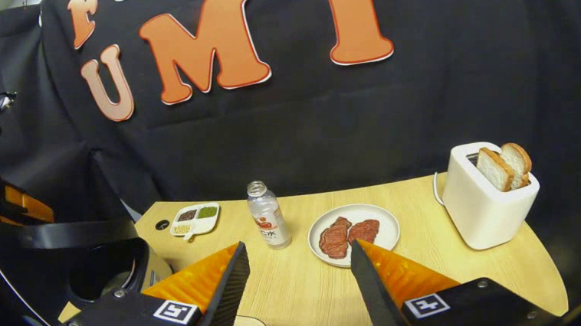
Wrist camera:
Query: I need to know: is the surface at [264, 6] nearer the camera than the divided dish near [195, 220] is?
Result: yes
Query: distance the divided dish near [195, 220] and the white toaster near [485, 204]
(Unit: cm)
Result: ~73.2cm
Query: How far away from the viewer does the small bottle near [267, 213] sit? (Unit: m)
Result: ~0.480m
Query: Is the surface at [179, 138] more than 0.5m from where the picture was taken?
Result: yes
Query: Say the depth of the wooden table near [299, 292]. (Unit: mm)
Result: ~410mm
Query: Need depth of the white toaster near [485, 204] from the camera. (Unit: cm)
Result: ~30.2cm
